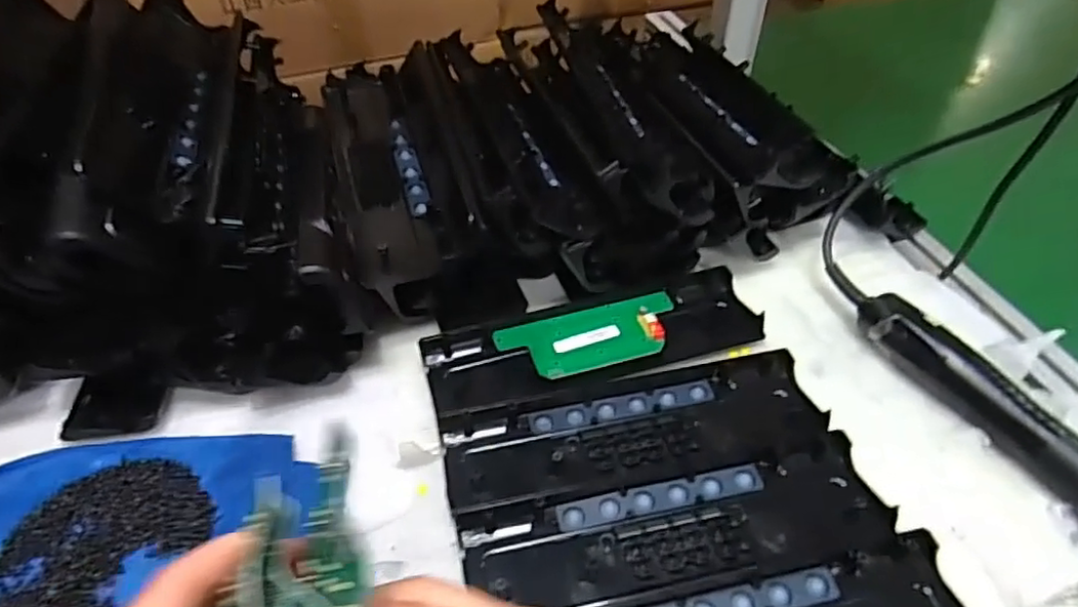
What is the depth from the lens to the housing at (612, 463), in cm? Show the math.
Edge pixels: (444, 468), (809, 399)
Physical size across the line of sight ≈ 24.5 cm
Apparent size = sqrt((809 - 444)^2 + (468 - 399)^2) = 371 px
Focal length ≈ 650 px
Distance from the camera = focal length * physical size / apparent size = 650 * 24.5 / 371 = 42.9 cm
